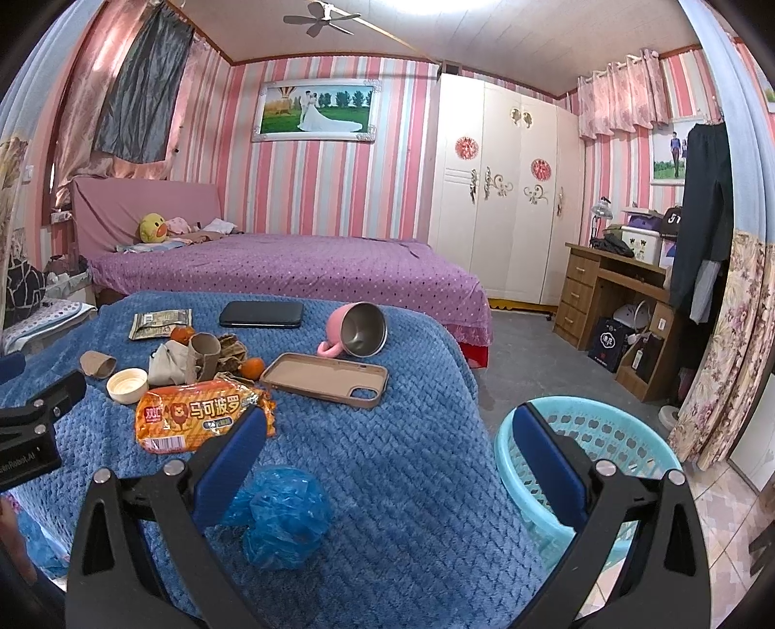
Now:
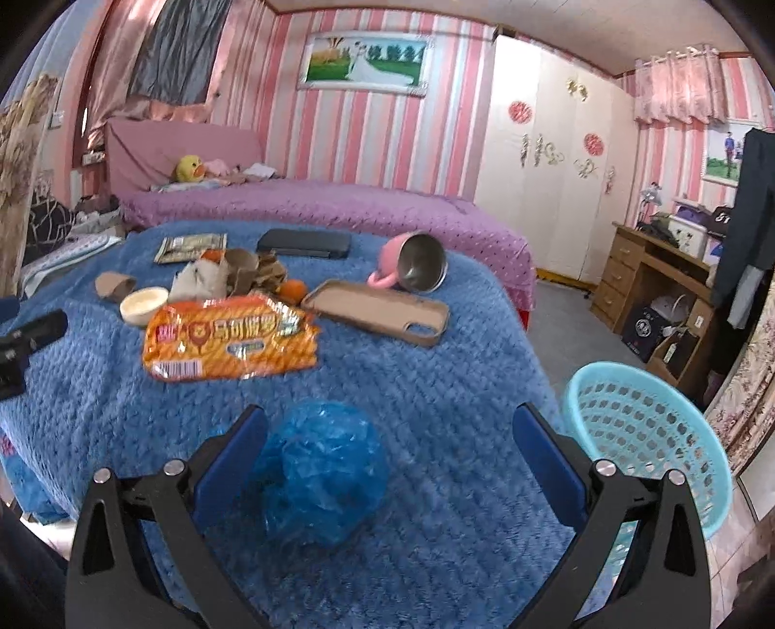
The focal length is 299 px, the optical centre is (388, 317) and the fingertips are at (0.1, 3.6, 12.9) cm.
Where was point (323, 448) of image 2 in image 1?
[276, 500]
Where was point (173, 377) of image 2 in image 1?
[163, 450]
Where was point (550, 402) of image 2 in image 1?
[481, 444]
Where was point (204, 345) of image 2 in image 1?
[184, 423]
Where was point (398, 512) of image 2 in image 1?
[345, 544]
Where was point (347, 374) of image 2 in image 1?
[300, 440]
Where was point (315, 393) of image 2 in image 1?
[275, 457]
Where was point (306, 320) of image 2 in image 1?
[264, 396]
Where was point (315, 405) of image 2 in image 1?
[272, 470]
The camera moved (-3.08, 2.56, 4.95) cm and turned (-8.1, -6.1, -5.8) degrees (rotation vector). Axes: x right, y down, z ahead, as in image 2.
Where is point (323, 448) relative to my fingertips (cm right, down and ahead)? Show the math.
Same point in image 1: (276, 500)
Lens distortion: too large to triangulate
Depth by eye ≈ 11.6 cm
Right of the camera ≈ -2.8 cm
Down from the camera ≈ 5.6 cm
From the fingertips = (right, down, depth) - fingertips = (-2.8, 5.6, 11.6) - (0.1, 3.6, 12.9) = (-2.9, 2.0, -1.3) cm
Would the fingertips close on that exact spot? maybe
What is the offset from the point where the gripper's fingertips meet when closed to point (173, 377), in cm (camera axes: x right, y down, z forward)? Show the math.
Same point in image 1: (163, 450)
Lens distortion: too large to triangulate
Depth by eye ≈ 17.1 cm
Right of the camera ≈ -15.4 cm
Down from the camera ≈ 4.3 cm
From the fingertips = (right, down, depth) - fingertips = (-15.4, 4.3, 17.1) - (0.1, 3.6, 12.9) = (-15.5, 0.7, 4.2) cm
Would the fingertips close on that exact spot? no
